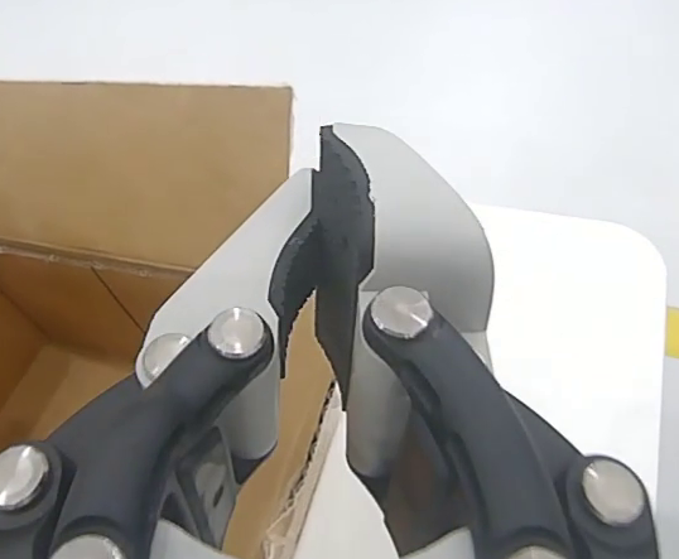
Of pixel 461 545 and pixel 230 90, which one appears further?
pixel 230 90

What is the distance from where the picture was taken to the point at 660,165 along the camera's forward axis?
4.318 ft

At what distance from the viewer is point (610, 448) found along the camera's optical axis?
1.424 ft

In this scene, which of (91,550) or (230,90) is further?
(230,90)

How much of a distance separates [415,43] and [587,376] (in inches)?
58.35

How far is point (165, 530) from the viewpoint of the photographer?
0.227 feet

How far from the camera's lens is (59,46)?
2132mm

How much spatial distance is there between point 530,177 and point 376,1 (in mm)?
930

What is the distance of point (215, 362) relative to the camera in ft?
0.278

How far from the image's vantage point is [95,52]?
6.724 ft

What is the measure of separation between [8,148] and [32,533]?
16.37 inches

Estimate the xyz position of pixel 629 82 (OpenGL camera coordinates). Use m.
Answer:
(0.742, 0.500, -1.480)

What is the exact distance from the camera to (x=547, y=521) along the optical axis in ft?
0.224

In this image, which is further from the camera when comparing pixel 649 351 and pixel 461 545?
pixel 649 351

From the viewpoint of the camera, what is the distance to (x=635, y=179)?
1306mm

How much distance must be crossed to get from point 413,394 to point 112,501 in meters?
0.039

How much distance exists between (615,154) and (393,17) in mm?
867

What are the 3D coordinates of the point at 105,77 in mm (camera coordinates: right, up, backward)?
(-798, 673, -1934)

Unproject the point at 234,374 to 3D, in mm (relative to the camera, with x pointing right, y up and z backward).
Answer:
(-15, -12, -84)

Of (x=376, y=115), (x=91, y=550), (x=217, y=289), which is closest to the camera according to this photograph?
(x=91, y=550)

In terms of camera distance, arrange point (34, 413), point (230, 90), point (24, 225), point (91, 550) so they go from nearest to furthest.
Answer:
point (91, 550) < point (230, 90) < point (24, 225) < point (34, 413)

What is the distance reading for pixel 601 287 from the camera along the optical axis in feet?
1.634

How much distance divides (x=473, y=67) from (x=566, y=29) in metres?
0.307
